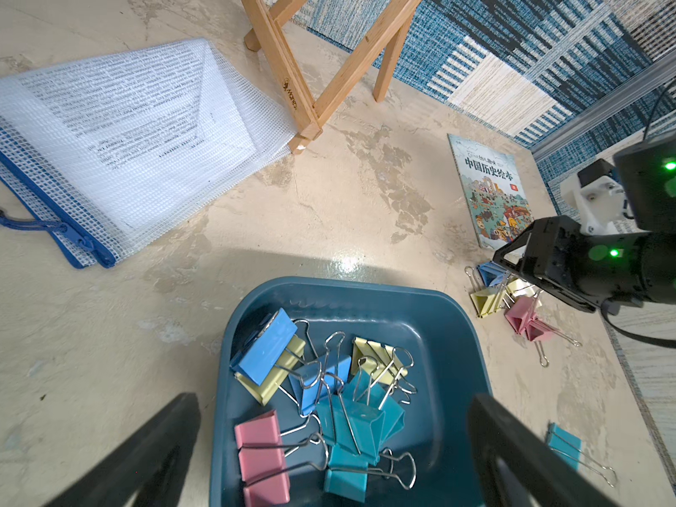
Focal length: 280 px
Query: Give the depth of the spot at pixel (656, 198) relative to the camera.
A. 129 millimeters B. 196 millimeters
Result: B
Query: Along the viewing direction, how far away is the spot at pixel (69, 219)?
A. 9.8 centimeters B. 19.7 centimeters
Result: B
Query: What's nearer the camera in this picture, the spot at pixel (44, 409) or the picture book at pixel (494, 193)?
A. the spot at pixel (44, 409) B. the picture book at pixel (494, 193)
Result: A
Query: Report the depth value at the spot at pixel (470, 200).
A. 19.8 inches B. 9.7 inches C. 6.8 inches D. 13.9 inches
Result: A
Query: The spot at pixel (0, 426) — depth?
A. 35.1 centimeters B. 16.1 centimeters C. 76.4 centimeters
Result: B
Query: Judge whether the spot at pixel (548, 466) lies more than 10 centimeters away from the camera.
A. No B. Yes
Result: A
